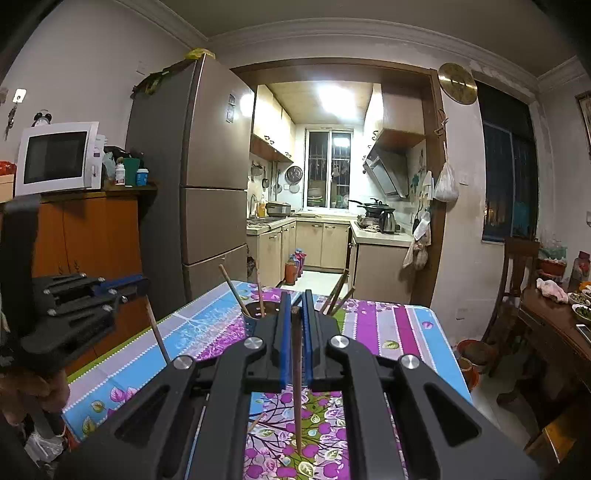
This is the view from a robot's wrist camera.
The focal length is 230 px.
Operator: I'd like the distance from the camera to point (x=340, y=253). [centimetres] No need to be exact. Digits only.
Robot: 319
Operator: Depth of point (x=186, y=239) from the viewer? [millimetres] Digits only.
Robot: 922
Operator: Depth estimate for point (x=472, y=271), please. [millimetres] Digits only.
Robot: 1289
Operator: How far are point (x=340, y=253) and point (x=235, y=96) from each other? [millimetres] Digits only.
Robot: 2535
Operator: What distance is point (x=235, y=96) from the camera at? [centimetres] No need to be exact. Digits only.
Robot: 106
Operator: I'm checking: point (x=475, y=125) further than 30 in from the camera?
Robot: Yes.
